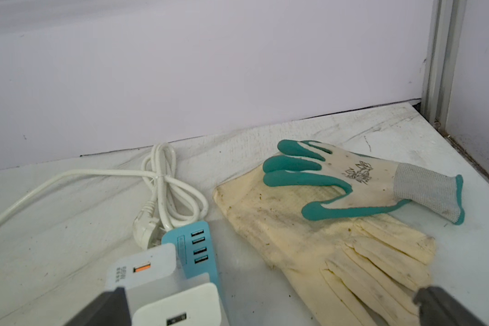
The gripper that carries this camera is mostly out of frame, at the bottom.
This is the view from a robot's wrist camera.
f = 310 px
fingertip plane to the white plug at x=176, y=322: 5.5 cm
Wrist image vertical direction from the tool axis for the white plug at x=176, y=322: down
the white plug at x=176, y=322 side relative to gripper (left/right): left
